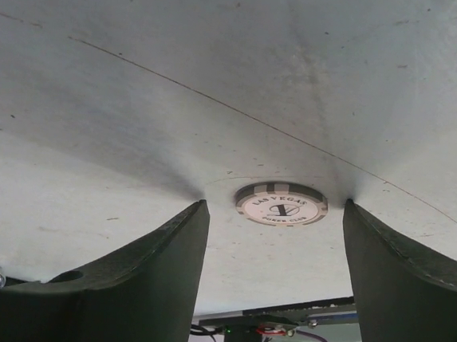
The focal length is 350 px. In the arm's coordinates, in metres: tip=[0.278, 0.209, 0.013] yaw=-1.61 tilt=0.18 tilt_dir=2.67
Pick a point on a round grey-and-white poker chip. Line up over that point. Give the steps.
Round grey-and-white poker chip: at (277, 203)
Going straight down, the gripper lands at: (275, 210)
Gap right in the picture: about 0.001 m
Gap up in the picture: about 0.006 m
Picture right, in the arm's axes = (cos(yaw), sin(yaw)) = (cos(-1.61), sin(-1.61)) = (-0.039, -0.999)
Picture up, in the arm's axes = (-sin(yaw), cos(yaw)) = (0.999, -0.039)
Move = gap right * picture right + gap up * picture up = 0.001 * (-0.039, -0.999) + 0.006 * (0.999, -0.039) = (0.006, -0.001) m
New position = tip + move = (0.278, 0.209) + (0.006, -0.001) = (0.284, 0.208) m
Length of the move = sqrt(0.006^2 + (-0.001)^2) = 0.006 m
Lined up to begin with (within 0.02 m)? 0.006 < 0.02, so yes
